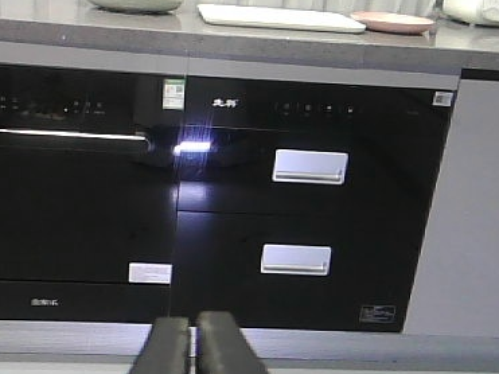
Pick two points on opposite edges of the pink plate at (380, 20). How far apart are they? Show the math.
Physical size ≈ 18.5 cm
Edges: (352, 18), (431, 26)
Size in the image = √((431 - 352)² + (26 - 18)²) = 79 px
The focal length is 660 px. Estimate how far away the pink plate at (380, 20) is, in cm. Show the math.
Depth = focal length × physical size / size in the image = 660 × 18.5 / 79 = 154.6 cm
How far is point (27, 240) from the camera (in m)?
1.500
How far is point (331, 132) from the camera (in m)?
1.457
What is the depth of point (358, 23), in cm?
154.1
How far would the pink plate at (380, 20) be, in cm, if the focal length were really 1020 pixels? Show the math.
Depth = focal length × physical size / size in the image = 1020 × 18.5 / 79 = 238.9 cm
